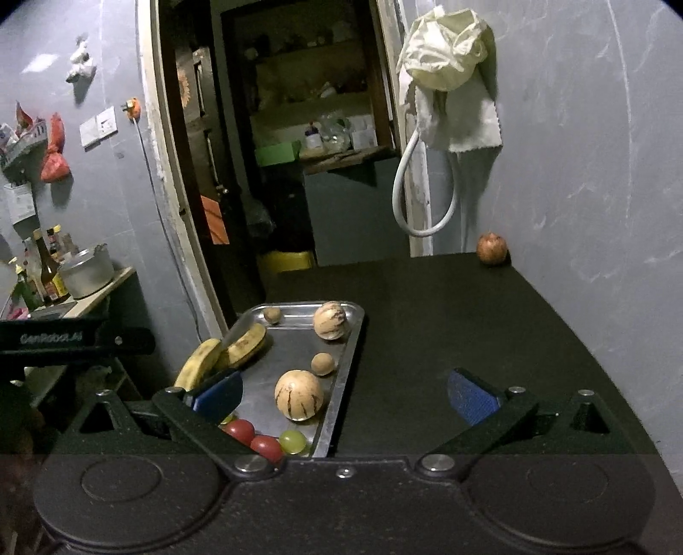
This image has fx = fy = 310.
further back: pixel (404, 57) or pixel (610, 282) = pixel (404, 57)
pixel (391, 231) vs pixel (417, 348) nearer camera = pixel (417, 348)
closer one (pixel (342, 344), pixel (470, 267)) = pixel (342, 344)
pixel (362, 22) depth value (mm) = 1488
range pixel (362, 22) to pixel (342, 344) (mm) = 2081
